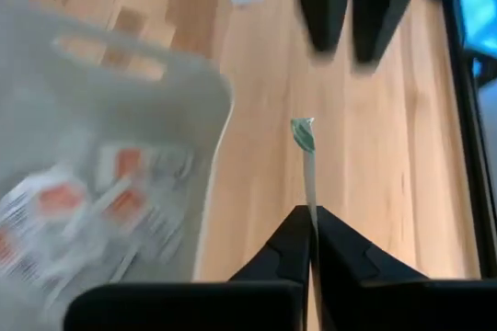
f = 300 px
The longest measurement of the small white packet at <132, 210> is around 2.3 in.
